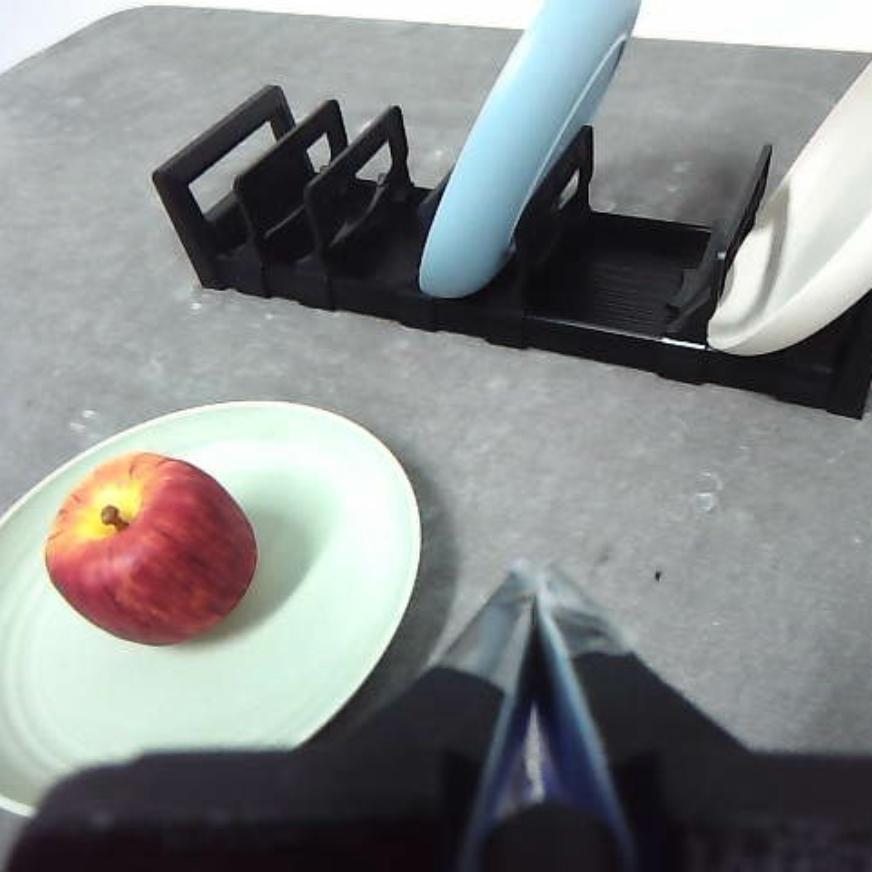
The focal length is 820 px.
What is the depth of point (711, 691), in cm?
30.8
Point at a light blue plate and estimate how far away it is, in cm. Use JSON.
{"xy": [547, 91], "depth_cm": 32.7}
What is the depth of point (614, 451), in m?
0.394
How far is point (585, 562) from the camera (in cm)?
35.4
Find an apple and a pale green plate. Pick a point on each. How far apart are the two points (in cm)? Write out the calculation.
Apple: at (151, 553), depth ≈ 29.6 cm
Pale green plate: at (51, 698), depth ≈ 32.4 cm
Gap in the image plane ≈ 8.1 cm
Depth gap = 32.4 - 29.6 = 2.8 cm
Distance = √(gap in the image plane² + depth gap²) = √(8.1² + 2.8²) = 8.6 cm
